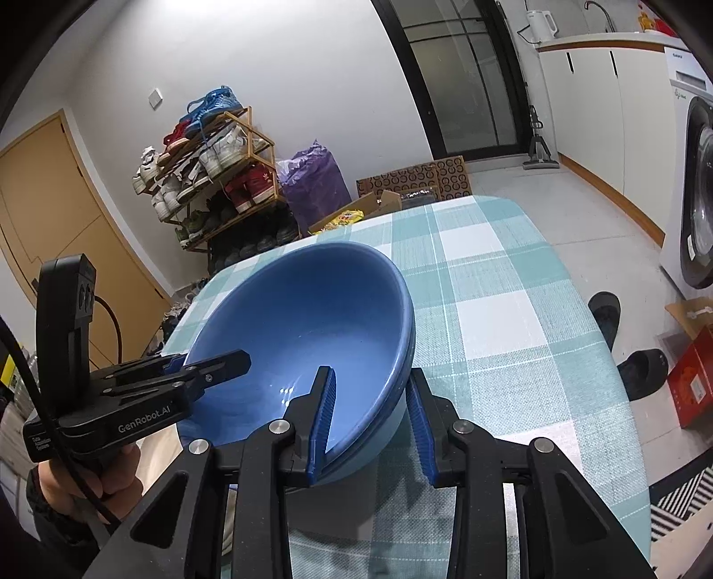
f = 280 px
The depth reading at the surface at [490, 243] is 318 mm.
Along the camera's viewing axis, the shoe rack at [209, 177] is 880 mm out.
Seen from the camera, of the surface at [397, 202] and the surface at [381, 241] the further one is the surface at [397, 202].
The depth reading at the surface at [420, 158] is 1054 mm.
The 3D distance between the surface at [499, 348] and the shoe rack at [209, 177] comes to 1162 mm.
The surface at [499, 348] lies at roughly 215 mm from the camera.
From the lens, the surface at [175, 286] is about 1797 mm away.
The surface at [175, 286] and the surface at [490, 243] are 2278 mm apart.
